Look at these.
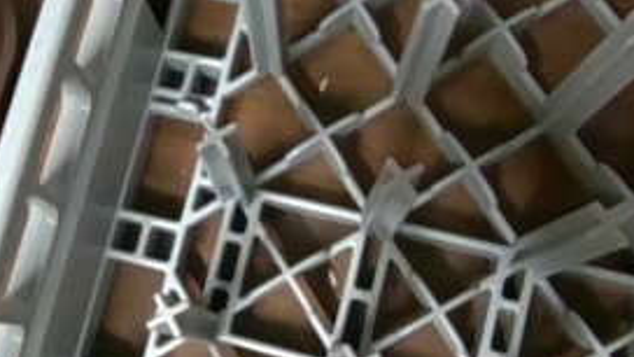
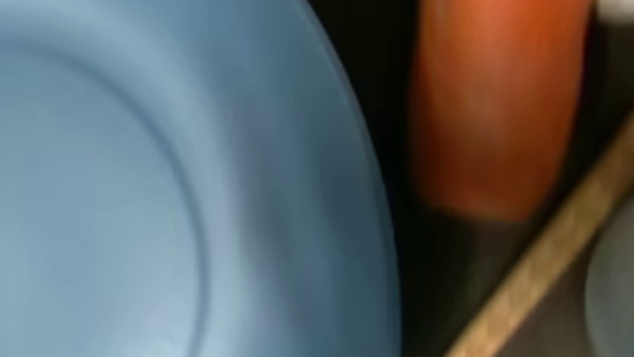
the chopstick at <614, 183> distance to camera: 161 mm.
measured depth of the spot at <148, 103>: 174 mm.
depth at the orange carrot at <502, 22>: 144 mm.
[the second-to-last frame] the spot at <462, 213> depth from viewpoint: 293 mm.
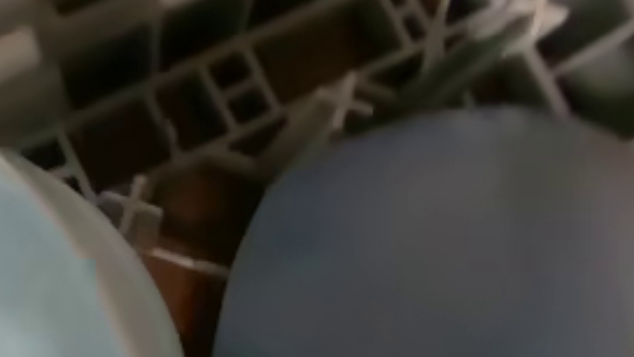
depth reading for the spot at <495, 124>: 166 mm.
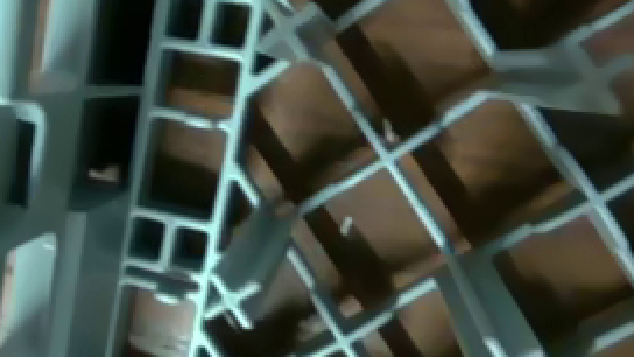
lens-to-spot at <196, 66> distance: 233 mm.
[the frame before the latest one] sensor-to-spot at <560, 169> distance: 163 mm.
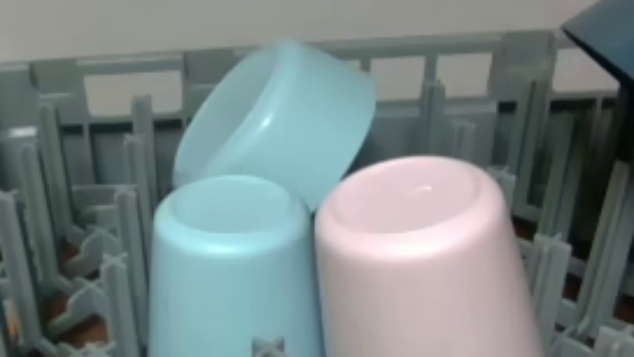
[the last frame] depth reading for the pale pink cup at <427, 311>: 226 mm.
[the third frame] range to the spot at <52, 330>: 142 mm.
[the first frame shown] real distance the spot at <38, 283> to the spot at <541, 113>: 191 mm.
